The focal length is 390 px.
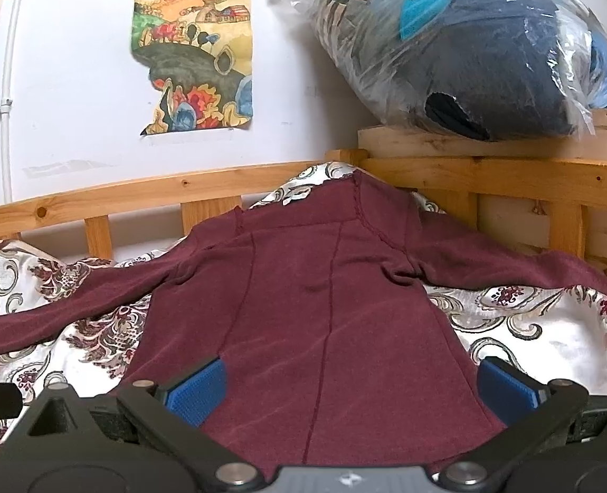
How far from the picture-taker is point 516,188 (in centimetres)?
46.5

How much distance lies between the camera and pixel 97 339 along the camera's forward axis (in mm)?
440

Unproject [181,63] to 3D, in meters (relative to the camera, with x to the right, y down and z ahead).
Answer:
(-0.260, -0.376, 0.721)

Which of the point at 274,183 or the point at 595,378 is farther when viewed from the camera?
the point at 274,183

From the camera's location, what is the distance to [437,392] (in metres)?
0.28

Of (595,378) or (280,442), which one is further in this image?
(280,442)

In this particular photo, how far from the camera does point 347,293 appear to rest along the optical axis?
1.528 feet

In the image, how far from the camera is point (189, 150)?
761 mm

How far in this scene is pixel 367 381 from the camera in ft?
1.05

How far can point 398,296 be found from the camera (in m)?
0.44

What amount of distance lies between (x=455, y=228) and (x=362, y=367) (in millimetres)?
295

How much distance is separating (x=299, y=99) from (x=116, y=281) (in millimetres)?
547

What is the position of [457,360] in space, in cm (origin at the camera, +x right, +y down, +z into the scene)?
(12.8, 9.5, 29.9)

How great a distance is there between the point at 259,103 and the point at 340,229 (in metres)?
0.40

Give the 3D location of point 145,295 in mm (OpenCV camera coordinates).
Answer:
(-220, 66, 511)

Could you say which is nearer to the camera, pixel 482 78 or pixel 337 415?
pixel 337 415

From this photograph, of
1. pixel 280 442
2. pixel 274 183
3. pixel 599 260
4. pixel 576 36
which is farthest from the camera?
pixel 274 183

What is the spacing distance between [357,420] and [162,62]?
743 mm

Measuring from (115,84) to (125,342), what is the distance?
0.53 m

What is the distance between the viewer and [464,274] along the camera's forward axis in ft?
1.51

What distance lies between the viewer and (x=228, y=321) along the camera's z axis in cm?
46.3

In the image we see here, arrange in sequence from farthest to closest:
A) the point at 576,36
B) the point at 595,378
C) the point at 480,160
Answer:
1. the point at 480,160
2. the point at 576,36
3. the point at 595,378

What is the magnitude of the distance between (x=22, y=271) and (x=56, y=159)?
236 mm
